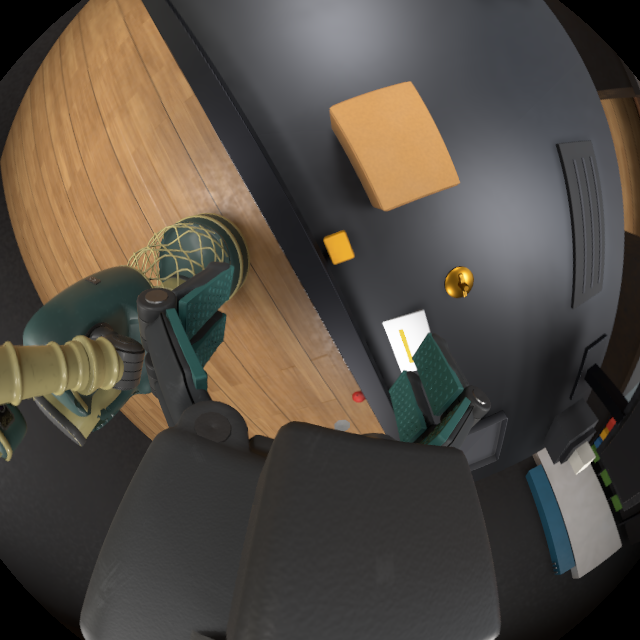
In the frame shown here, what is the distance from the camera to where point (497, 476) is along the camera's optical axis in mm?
2603

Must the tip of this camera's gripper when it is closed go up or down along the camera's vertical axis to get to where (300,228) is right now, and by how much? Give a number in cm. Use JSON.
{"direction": "up", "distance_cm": 15.5}

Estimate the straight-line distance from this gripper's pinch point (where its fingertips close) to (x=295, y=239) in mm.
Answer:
277

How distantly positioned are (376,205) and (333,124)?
0.142 meters

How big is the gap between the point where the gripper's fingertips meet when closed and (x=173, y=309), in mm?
83

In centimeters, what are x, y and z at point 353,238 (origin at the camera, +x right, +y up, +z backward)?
(5.9, 14.4, -40.7)

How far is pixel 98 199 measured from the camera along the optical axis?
113.7 cm

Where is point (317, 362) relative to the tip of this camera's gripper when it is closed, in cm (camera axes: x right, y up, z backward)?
(-1.9, -29.3, -156.1)

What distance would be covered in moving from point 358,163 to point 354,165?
0.177ft

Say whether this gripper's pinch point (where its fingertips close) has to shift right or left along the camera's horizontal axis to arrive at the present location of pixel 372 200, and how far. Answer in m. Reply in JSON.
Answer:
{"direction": "right", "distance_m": 0.080}

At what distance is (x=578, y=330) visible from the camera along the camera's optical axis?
0.443 metres

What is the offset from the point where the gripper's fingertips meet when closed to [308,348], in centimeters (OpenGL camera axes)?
(-8.0, -18.6, -150.6)

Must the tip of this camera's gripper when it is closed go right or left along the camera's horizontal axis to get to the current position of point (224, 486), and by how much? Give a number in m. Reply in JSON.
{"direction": "left", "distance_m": 0.018}

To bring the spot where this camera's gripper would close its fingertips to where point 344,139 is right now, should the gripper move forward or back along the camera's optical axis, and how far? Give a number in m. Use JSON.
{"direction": "forward", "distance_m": 0.127}

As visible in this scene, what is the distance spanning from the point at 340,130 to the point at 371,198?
11.9cm

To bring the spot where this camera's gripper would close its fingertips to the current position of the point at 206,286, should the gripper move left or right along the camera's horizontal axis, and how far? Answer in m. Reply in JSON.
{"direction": "left", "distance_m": 0.049}

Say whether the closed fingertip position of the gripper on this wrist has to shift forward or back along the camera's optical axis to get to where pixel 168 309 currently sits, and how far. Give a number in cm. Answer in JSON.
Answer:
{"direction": "back", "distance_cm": 6.4}

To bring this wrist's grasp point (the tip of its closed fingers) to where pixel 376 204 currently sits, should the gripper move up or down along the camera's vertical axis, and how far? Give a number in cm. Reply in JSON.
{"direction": "up", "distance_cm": 17.8}

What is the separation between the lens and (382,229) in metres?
0.394

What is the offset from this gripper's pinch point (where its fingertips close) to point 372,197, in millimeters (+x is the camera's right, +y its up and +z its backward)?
(77, 191, -184)
